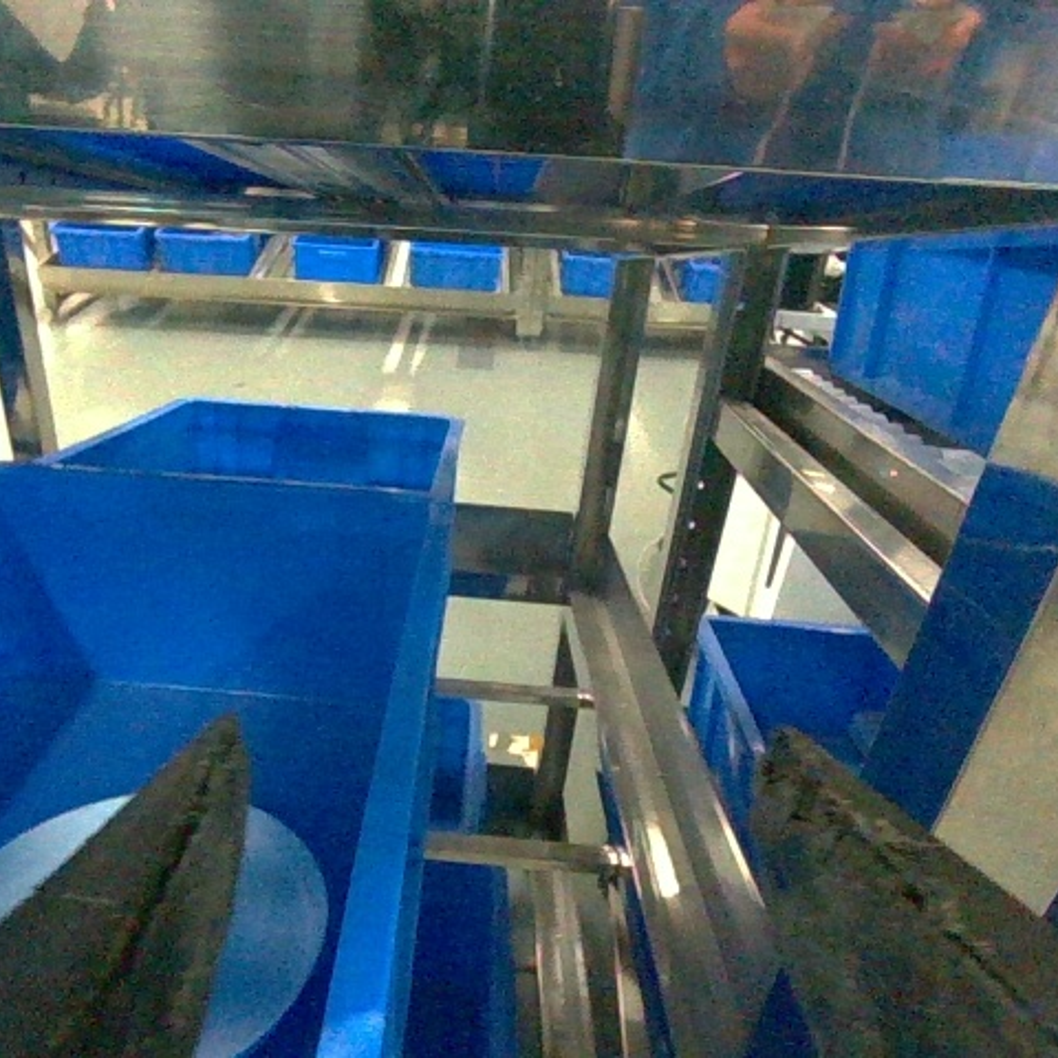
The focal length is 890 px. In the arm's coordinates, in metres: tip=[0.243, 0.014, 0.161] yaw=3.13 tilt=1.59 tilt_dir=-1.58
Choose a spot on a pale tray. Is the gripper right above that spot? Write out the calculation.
Pale tray: pixel (261, 893)
Going straight down, the gripper lands: below the picture
Gap right in the picture ≈ -0.088 m
Gap up in the picture ≈ 0.230 m
Picture right, in the arm's axes = (cos(yaw), sin(yaw)) = (cos(3.13), sin(3.13)) = (-1.000, 0.012)
Picture up, in the arm's axes = (-sin(yaw), cos(yaw)) = (-0.012, -1.000)
Move = gap right · picture right + gap up · picture up = -0.088 · (-1.000, 0.012) + 0.230 · (-0.012, -1.000) = (0.085, -0.231) m
Target = tip + move = (0.243, 0.014) + (0.085, -0.231) = (0.328, -0.217) m
Length of the move = √(0.085² + (-0.231)²) = 0.246 m
Lined up (within 0.02 m)? 0.246 ≥ 0.02, so no
